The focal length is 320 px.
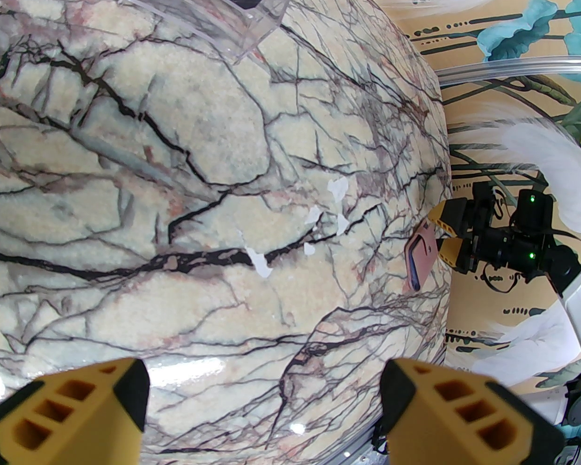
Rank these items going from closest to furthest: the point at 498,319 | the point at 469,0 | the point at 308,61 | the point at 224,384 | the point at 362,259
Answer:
1. the point at 224,384
2. the point at 308,61
3. the point at 362,259
4. the point at 469,0
5. the point at 498,319

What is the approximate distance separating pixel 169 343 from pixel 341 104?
0.921 ft

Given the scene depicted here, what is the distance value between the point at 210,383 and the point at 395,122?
41.1cm

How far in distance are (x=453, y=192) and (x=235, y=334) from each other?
71.5 centimetres

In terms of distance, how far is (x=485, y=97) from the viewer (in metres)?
0.645

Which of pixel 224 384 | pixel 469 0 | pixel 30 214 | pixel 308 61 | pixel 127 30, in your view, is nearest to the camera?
pixel 30 214

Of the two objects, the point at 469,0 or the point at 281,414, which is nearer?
the point at 281,414

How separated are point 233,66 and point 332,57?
0.151m

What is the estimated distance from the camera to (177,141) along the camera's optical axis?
180 millimetres

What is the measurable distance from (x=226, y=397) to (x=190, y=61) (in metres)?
0.245

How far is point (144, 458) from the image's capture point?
0.154m

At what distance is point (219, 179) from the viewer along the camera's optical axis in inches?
8.04

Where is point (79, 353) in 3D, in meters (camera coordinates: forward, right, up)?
(0.133, -0.116, -0.069)

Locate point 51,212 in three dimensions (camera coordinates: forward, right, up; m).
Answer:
(0.125, -0.122, 0.010)

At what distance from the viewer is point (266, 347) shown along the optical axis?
0.781ft

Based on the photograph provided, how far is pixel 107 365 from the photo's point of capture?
76 mm

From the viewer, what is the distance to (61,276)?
0.129 meters

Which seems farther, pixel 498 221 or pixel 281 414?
pixel 498 221

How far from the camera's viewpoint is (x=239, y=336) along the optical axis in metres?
0.218

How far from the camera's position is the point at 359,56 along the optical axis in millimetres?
354

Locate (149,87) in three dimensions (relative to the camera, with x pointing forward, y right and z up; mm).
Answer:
(162, -85, 89)

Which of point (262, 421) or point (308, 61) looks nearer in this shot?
point (262, 421)

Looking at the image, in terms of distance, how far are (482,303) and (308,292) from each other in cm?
63.1
